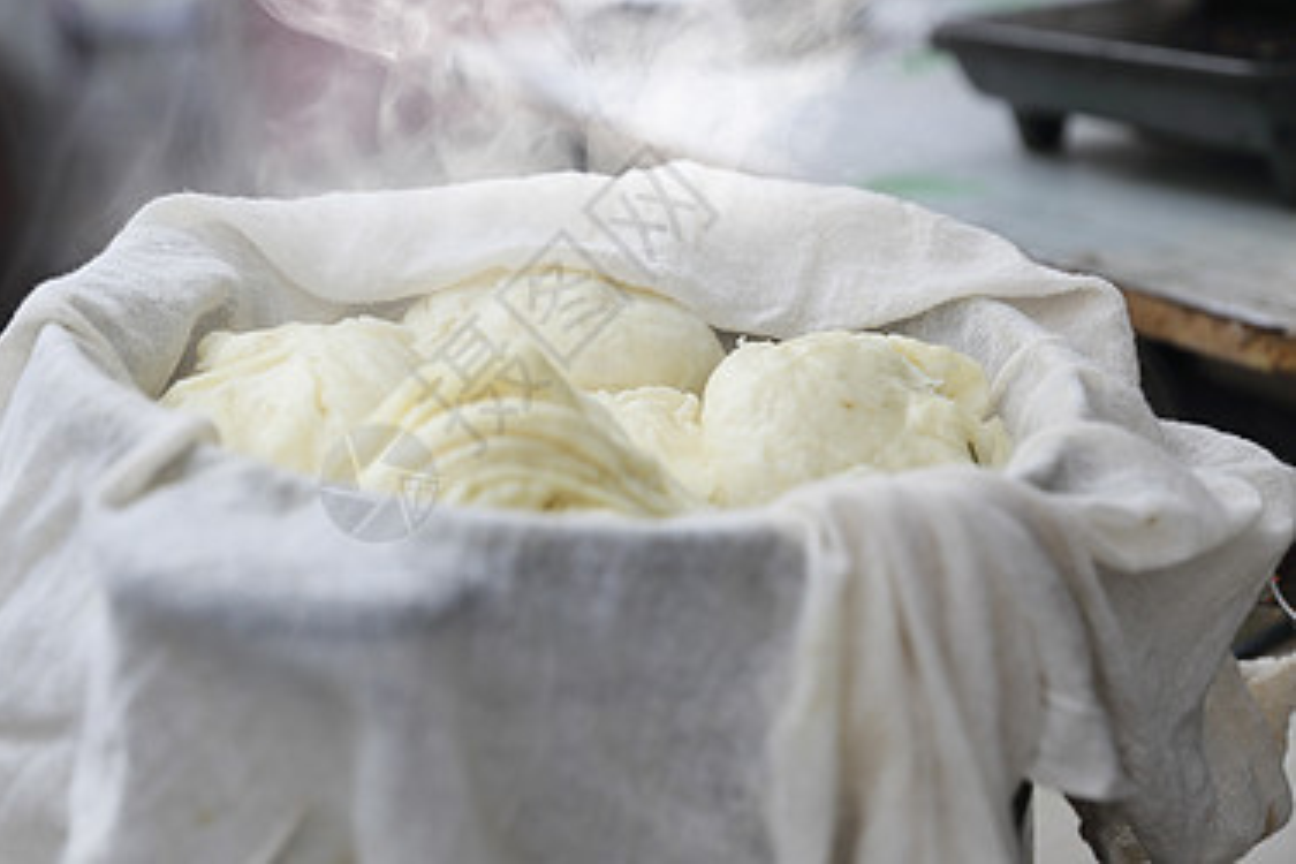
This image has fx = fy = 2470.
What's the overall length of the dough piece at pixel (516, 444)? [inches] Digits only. 3.8
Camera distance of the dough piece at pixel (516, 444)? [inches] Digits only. 27.6
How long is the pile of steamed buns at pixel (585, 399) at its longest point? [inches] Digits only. 10.0
